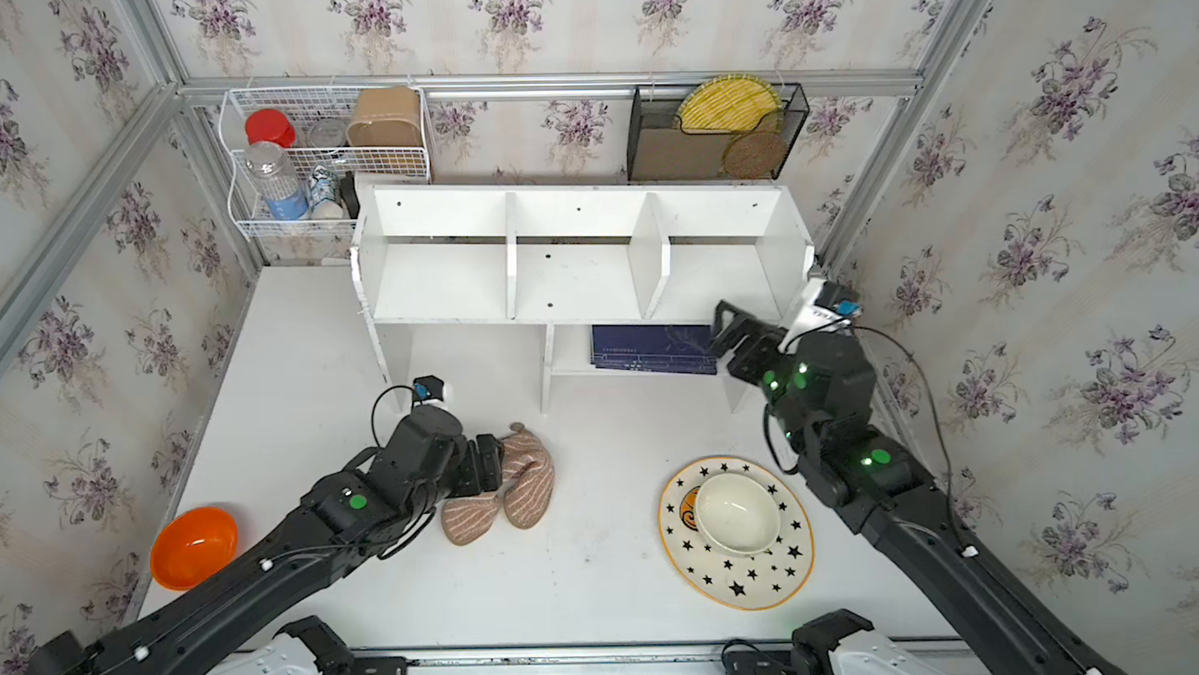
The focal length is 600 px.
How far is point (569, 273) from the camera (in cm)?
87.4
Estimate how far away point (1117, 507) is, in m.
0.714
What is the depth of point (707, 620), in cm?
81.3
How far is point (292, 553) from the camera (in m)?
0.503
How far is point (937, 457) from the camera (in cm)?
99.7
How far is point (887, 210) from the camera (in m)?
1.108
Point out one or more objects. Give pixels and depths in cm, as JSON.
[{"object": "cream ceramic bowl", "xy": [736, 512], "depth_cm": 87.9}, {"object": "star patterned plate", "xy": [765, 580], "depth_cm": 82.1}]
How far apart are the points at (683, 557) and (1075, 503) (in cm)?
49.4
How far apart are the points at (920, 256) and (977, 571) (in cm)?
72.4
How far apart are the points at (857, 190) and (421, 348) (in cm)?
87.3
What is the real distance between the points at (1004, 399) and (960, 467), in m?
0.134
